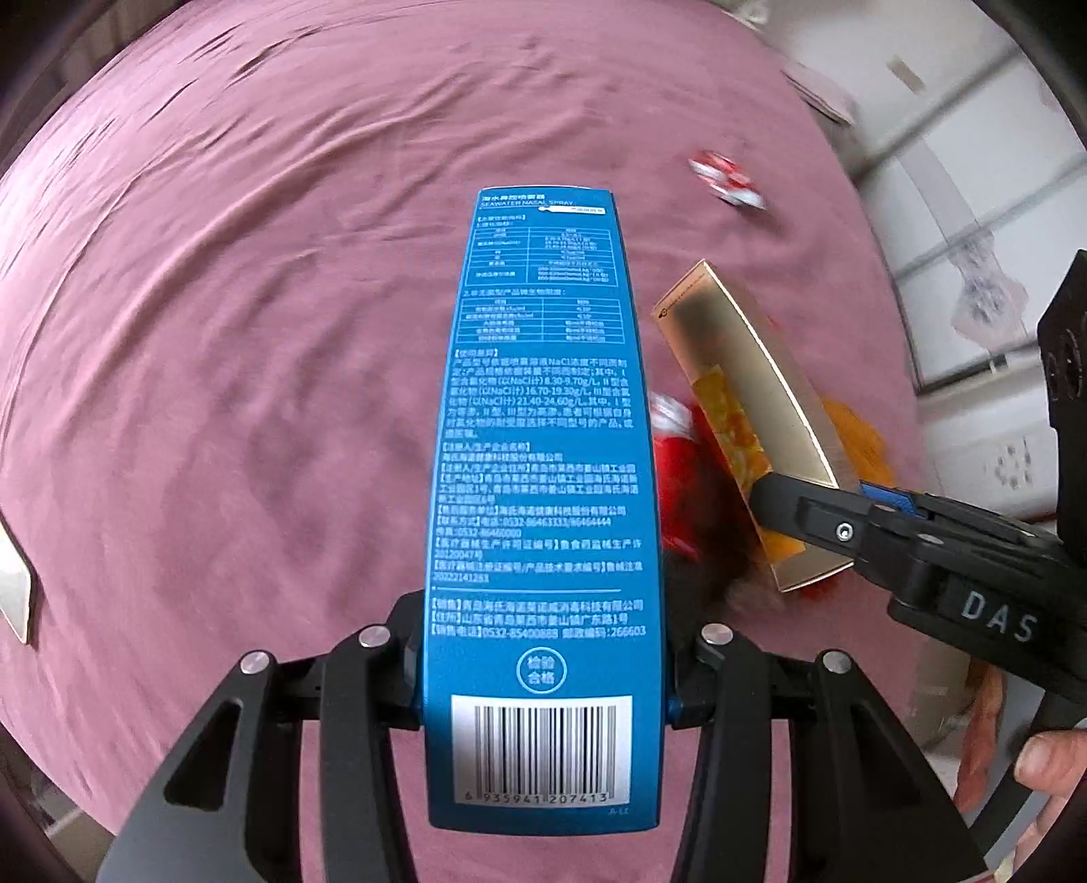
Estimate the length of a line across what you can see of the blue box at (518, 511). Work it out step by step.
Physical size ≈ 4.5 cm
Opposite edges: (429, 511), (657, 511)
Size in pixels = 657 - 429 = 228 px
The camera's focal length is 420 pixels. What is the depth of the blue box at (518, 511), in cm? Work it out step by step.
Distance from the camera = focal length × physical size / size in pixels = 420 × 4.5 / 228 = 8.3 cm
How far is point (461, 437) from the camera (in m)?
0.085
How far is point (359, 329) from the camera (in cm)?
22.5
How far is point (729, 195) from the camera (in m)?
0.315
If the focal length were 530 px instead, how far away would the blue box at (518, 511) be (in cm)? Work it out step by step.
Distance from the camera = focal length × physical size / size in pixels = 530 × 4.5 / 228 = 10.5 cm
